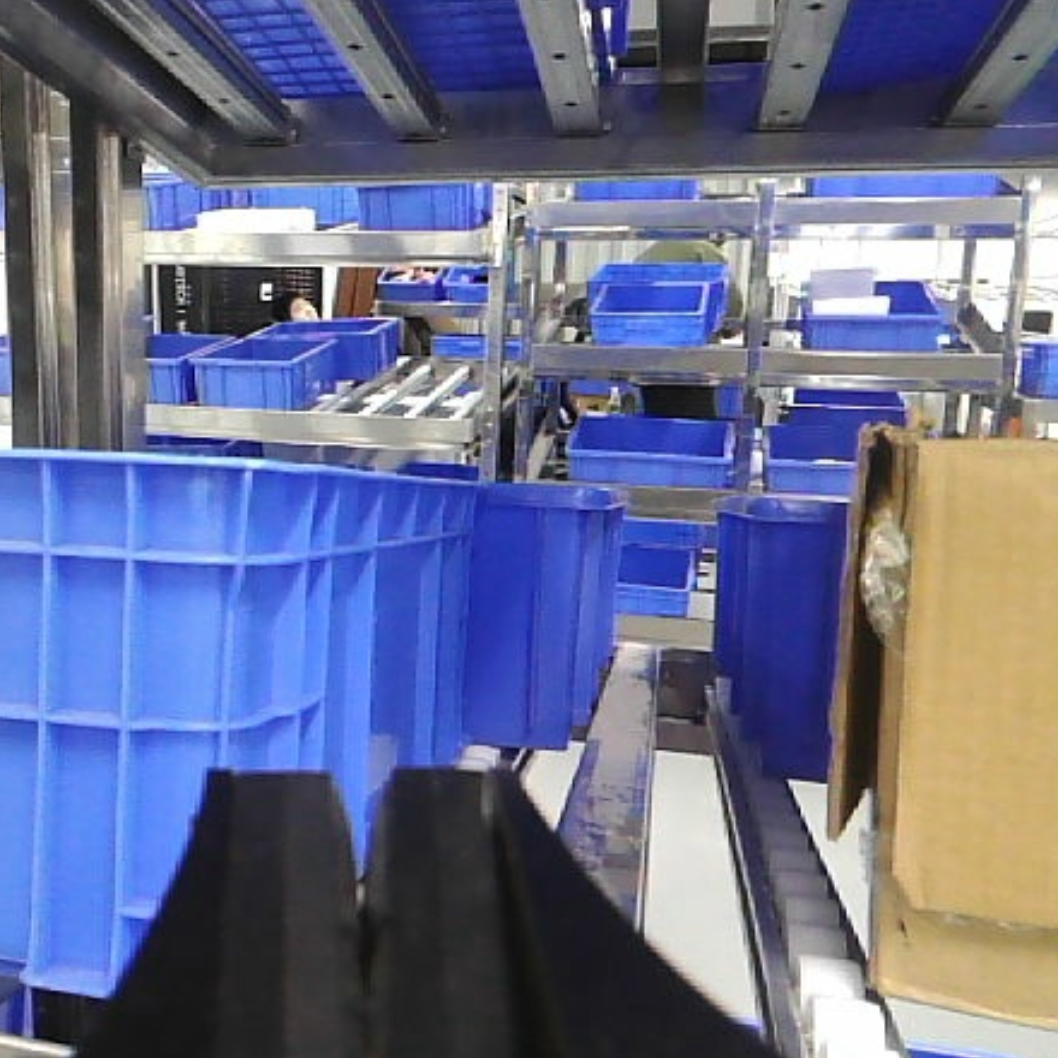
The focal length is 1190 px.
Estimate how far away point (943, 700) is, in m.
0.397
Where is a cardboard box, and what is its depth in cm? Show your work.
Pixel: (1008, 693)
Endpoints: (977, 441), (977, 1011)
Size in pixels = 1011 − 441 = 570 px
Actual size ≈ 18.9 cm
Distance = focal length × actual size ÷ size in pixels = 1190 × 18.9 ÷ 570 = 39.5 cm
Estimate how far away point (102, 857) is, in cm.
35.2
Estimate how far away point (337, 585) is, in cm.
42.9
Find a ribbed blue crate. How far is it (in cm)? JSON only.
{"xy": [49, 693], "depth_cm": 34.8}
